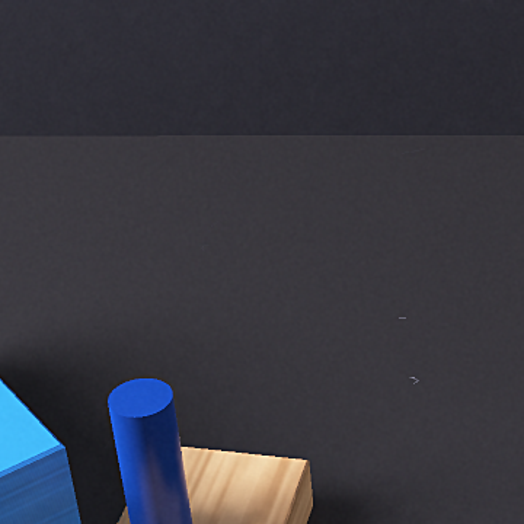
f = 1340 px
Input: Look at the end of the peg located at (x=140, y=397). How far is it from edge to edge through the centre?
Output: 15 mm
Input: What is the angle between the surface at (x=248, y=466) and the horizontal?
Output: 0 degrees
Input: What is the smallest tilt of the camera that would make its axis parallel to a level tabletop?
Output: 30 degrees
